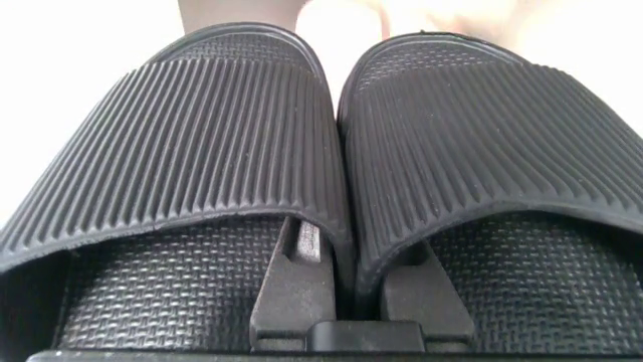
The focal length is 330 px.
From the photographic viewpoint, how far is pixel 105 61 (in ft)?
0.871

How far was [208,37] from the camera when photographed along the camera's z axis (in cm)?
15.9

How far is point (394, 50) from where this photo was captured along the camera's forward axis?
0.161 m

